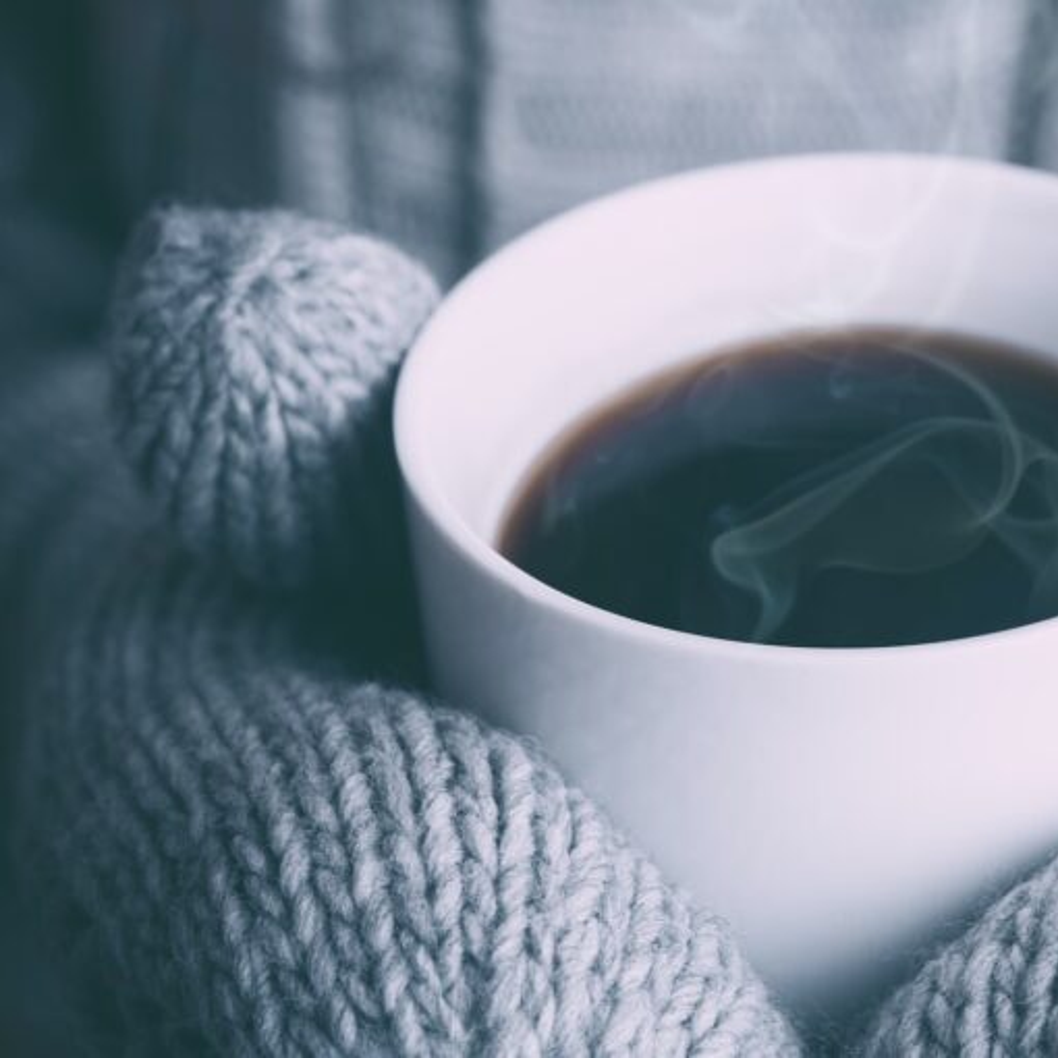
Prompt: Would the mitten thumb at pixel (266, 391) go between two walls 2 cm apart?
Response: no

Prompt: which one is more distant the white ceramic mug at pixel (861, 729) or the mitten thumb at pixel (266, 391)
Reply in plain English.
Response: The mitten thumb sits farther back.

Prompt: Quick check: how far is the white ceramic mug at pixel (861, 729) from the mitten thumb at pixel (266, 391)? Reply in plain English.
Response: Looks like 7.7 cm.

